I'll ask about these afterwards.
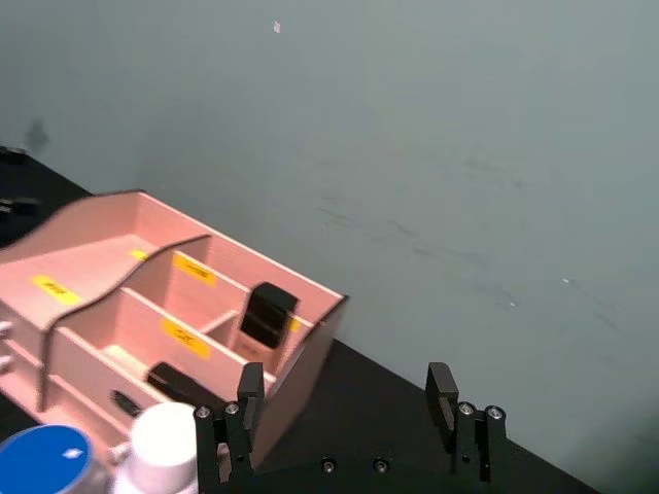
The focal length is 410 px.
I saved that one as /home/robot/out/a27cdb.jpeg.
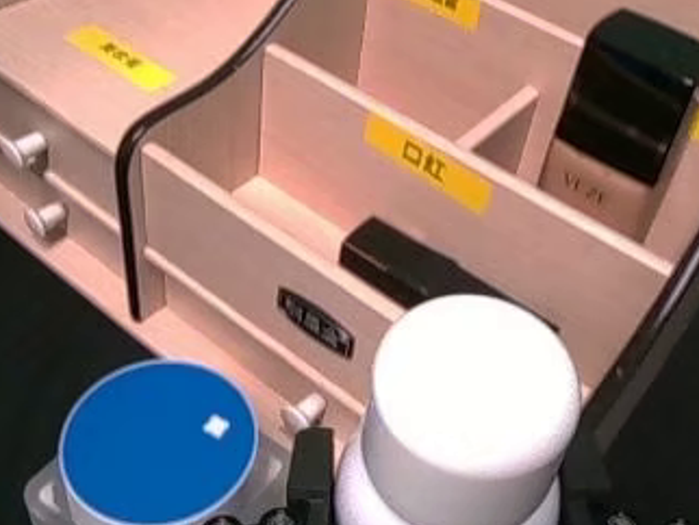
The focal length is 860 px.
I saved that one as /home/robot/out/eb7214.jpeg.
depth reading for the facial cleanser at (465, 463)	127 mm
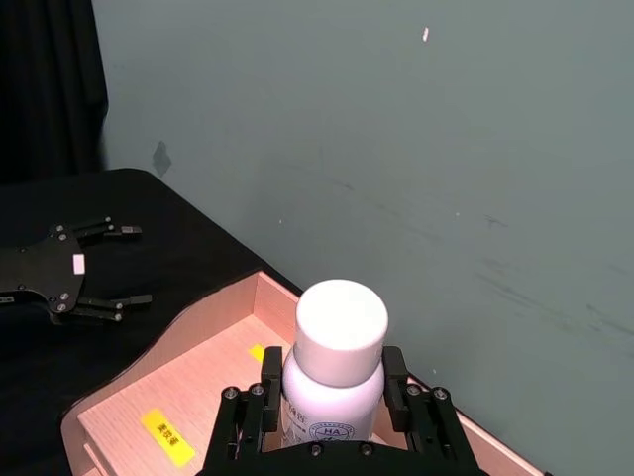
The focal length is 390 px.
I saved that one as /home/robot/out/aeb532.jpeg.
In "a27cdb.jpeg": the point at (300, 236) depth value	582 mm
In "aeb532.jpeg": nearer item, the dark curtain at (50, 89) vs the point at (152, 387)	The point at (152, 387)
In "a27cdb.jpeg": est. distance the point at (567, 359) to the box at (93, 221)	550 mm
